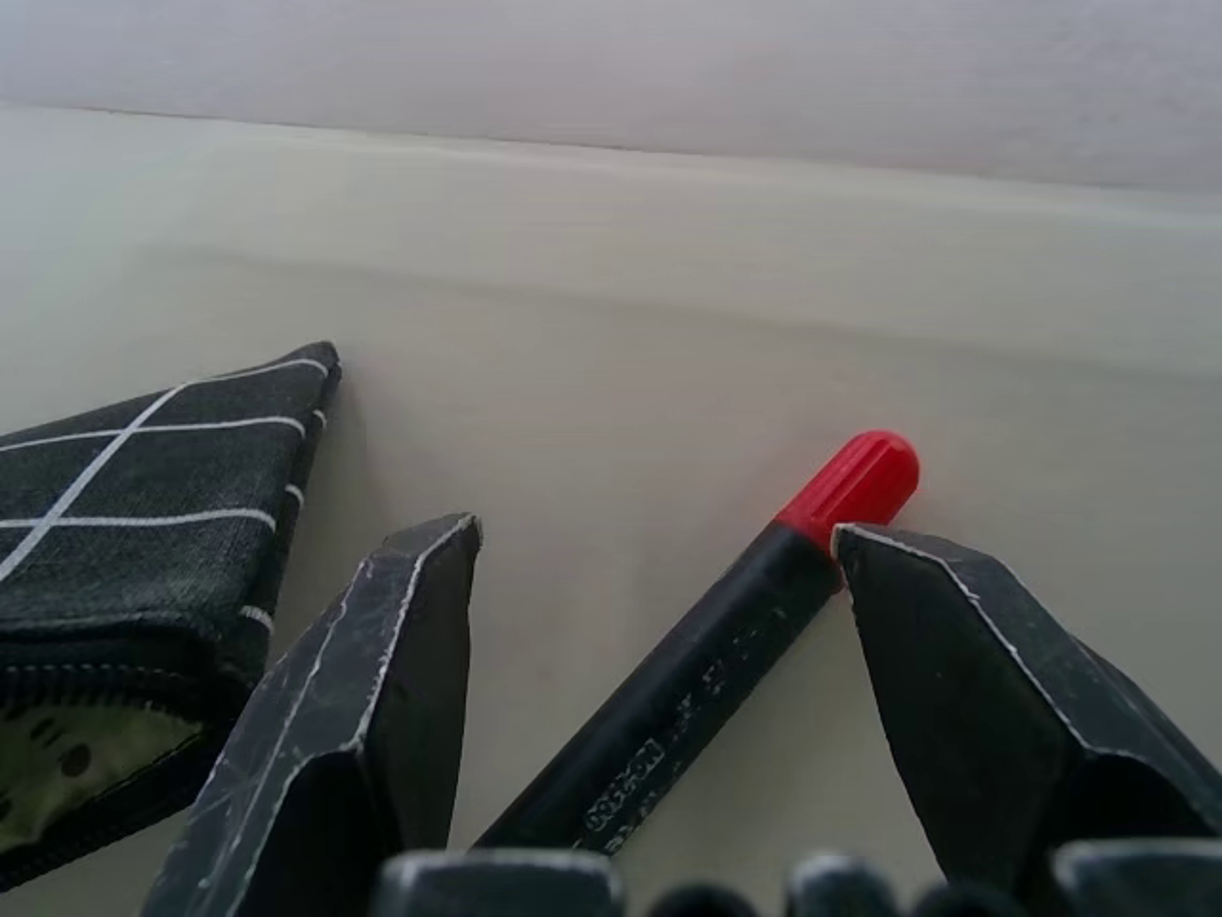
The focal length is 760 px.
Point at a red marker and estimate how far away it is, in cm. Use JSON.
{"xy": [764, 593], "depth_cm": 12.7}
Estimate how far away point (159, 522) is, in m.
0.13
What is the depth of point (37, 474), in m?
0.15
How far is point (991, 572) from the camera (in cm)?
7.4
